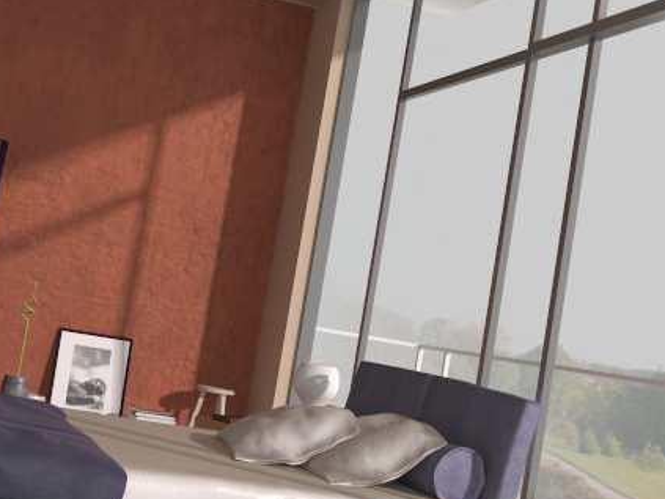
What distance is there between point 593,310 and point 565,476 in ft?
9.63

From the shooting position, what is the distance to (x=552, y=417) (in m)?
24.8

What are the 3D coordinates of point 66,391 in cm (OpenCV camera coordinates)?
(-162, 86, 854)

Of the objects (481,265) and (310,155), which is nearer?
(310,155)

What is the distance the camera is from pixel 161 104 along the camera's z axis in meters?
8.81

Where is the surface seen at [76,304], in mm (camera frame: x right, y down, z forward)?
(-1583, 338, 8639)

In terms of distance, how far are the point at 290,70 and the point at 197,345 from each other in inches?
74.0

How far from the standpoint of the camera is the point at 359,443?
15.7ft

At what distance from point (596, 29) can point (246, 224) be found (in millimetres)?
3943

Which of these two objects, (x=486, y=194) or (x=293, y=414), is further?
(x=486, y=194)

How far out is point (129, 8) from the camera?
8.75 metres

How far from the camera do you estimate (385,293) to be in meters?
26.2

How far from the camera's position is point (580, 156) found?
5483 millimetres

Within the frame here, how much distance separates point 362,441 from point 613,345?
2039 cm

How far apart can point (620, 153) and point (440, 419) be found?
67.3 feet

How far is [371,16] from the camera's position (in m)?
27.0

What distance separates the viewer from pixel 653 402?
24.2 metres

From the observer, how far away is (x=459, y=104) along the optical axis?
26125mm

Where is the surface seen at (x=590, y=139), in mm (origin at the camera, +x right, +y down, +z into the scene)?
(4664, -1993, 25150)

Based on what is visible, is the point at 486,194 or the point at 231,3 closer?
the point at 231,3

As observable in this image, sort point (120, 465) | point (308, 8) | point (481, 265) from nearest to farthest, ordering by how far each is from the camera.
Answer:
point (120, 465), point (308, 8), point (481, 265)

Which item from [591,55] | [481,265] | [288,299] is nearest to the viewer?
[591,55]

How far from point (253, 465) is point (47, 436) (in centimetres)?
82
